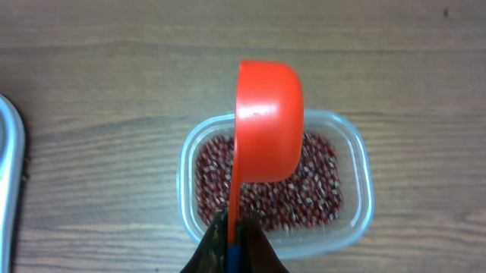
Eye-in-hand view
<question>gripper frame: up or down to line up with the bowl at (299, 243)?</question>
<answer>down</answer>
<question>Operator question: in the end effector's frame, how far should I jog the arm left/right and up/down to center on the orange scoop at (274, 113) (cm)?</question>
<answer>right 1.3 and up 3.9</answer>
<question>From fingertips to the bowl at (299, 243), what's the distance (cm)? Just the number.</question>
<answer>12.5</answer>
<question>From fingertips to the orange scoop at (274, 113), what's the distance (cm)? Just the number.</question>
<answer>4.5</answer>
